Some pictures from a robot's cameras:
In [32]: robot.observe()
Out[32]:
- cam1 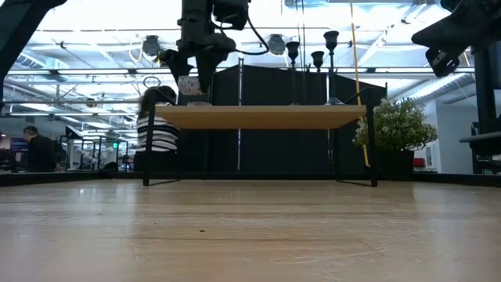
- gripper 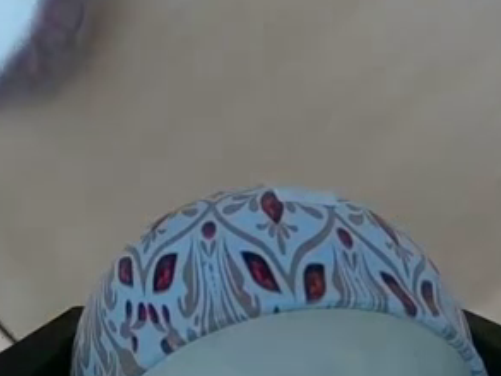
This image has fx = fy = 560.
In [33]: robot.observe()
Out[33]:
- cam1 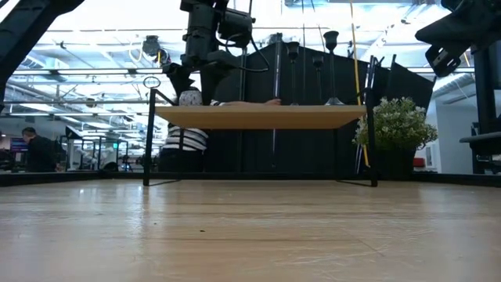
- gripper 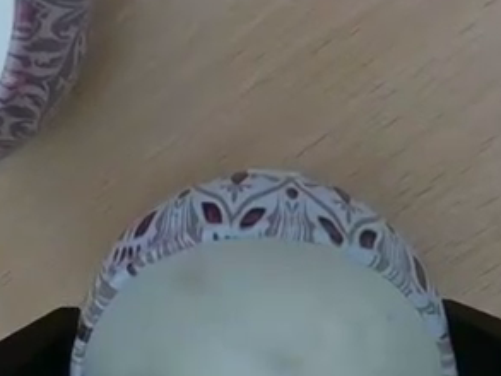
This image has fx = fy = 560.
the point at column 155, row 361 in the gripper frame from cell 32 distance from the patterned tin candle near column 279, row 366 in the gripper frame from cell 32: 0.022 metres
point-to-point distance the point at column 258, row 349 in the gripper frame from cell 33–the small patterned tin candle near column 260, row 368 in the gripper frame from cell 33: 0.003 metres
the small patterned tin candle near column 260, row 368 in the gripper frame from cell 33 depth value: 0.086 metres
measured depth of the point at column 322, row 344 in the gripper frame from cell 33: 0.084 metres
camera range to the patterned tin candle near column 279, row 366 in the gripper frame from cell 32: 0.081 metres
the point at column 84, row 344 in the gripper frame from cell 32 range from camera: 0.079 metres
